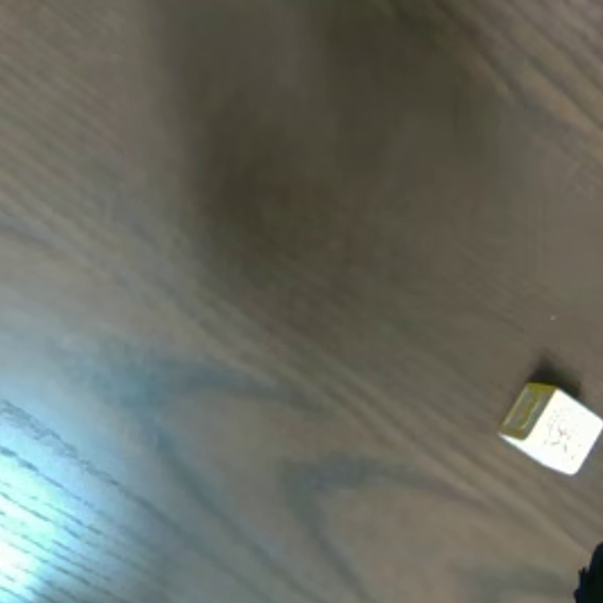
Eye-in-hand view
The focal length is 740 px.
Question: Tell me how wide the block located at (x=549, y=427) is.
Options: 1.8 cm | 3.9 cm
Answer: 3.9 cm

